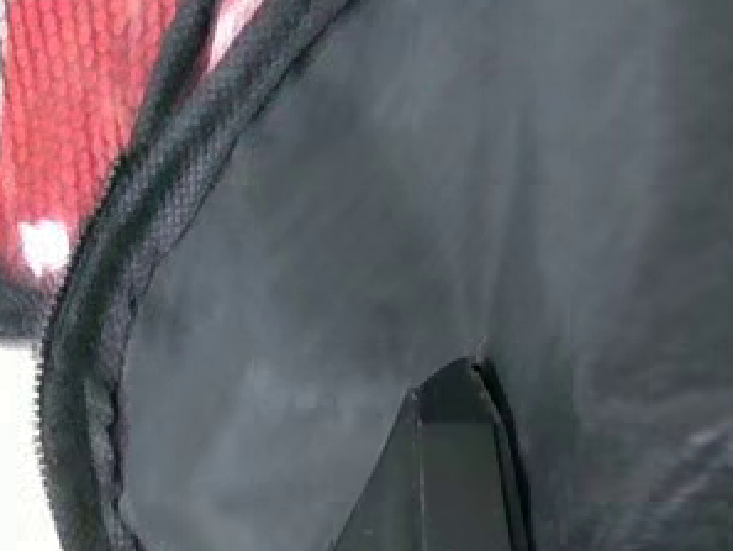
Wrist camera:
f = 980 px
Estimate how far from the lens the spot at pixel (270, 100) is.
about 5.3in
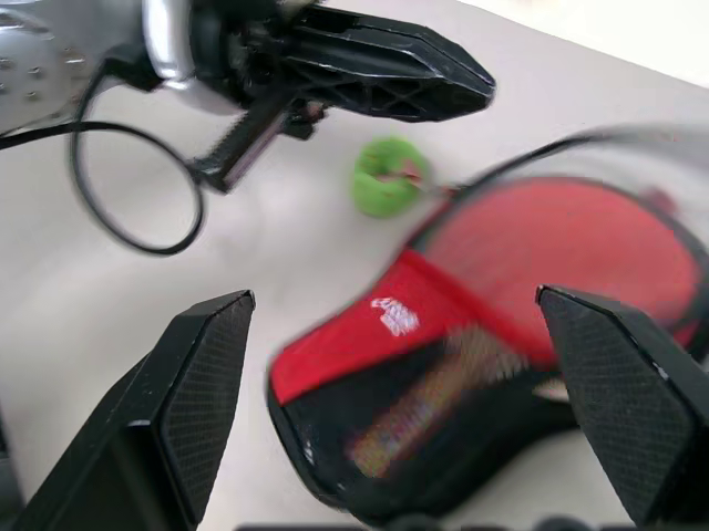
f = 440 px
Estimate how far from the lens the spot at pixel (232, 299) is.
about 3.7in
